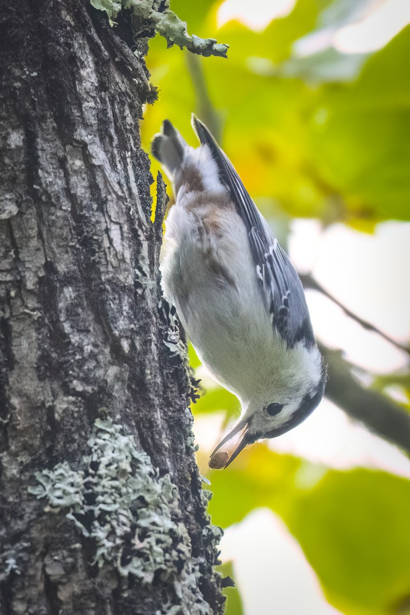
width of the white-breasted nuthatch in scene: 4.3 centimeters
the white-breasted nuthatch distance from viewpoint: 26.6 centimeters
